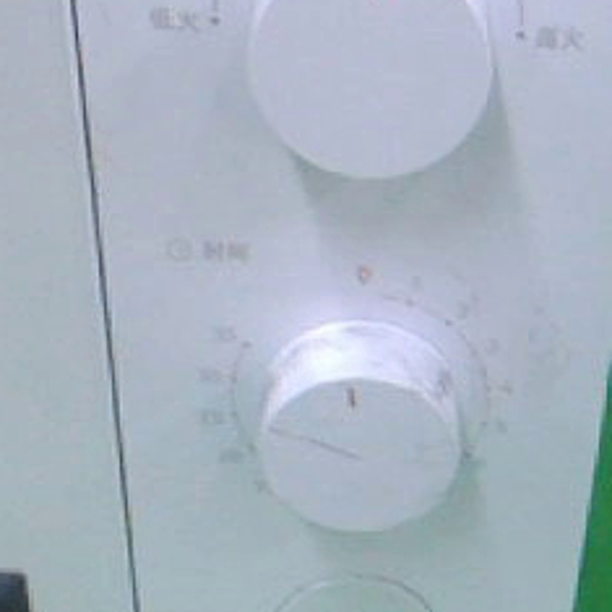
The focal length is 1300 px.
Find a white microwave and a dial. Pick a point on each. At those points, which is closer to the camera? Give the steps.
White microwave: pixel (128, 144), depth ≈ 21.6 cm
Dial: pixel (373, 69), depth ≈ 19.2 cm
Compare the depths: 19.2 < 21.6
Closer to the camera: dial
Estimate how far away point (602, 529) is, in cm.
38.1
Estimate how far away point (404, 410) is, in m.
0.228
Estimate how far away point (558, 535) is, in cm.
26.8
